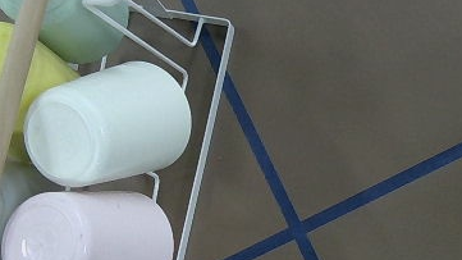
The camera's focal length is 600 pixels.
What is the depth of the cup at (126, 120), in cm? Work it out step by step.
Physical span ≈ 10.1 cm
Edges: (26, 149), (186, 103)
Span in the image = √((186 − 26)² + (149 − 103)²) = 166 px
Depth = focal length × physical span / span in the image = 600 × 10.1 / 166 = 36.5 cm
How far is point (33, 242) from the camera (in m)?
0.32
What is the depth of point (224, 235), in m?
0.47
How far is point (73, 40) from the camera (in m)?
0.38
